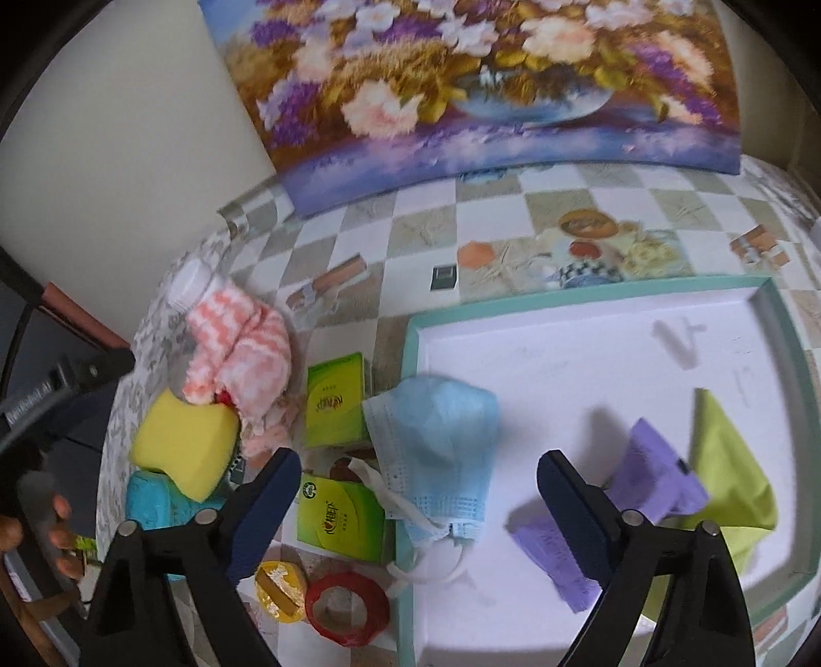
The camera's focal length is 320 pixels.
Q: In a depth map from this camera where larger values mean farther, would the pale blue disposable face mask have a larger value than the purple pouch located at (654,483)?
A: Yes.
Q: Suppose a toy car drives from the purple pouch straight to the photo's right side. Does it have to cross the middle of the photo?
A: No.
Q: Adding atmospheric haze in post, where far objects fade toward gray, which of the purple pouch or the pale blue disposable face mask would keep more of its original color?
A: The purple pouch.
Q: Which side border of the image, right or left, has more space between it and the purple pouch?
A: Left.
